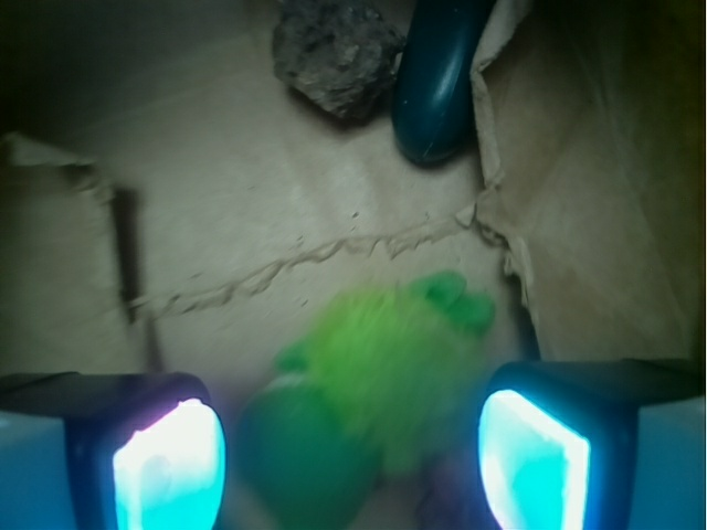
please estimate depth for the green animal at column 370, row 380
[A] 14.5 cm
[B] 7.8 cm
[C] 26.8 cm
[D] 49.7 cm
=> B
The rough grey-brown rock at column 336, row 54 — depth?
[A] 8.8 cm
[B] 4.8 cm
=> A
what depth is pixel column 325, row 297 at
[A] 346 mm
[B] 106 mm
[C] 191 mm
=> B
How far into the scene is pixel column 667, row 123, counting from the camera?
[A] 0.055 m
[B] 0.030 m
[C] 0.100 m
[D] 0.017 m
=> C
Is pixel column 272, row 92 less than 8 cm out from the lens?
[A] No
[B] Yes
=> A
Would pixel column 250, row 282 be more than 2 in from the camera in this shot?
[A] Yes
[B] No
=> A
